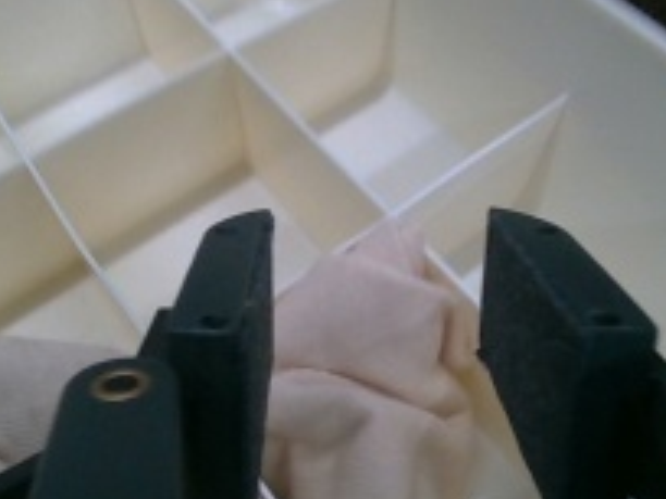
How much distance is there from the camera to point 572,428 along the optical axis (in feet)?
0.251

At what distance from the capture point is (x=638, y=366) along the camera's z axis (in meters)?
0.074

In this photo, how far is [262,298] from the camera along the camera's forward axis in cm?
8.9

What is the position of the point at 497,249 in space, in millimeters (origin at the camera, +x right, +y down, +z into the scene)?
(22, 0, 98)

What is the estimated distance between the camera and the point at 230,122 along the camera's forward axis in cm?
19.8

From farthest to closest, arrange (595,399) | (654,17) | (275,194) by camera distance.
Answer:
(654,17) > (275,194) > (595,399)

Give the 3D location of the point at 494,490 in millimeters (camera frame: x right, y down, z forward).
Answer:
(37, 56, 168)

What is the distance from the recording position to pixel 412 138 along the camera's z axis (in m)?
0.224

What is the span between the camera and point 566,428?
77 mm

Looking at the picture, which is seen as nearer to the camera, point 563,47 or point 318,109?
point 563,47

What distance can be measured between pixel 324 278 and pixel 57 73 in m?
0.131

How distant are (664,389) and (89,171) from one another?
146 millimetres

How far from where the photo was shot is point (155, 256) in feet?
0.662

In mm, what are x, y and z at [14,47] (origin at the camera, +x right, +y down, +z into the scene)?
(-95, -61, 206)

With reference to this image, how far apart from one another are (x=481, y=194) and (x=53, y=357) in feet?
0.362

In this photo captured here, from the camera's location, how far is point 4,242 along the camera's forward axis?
0.565 ft

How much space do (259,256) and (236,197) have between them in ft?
0.408

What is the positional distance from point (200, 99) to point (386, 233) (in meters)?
0.066

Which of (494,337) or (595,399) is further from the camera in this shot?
(494,337)

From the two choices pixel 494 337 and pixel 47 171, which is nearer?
pixel 494 337

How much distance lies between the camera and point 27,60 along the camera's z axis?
0.211 metres

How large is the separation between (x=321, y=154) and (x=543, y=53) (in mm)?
60

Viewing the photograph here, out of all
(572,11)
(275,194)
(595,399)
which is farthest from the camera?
(275,194)
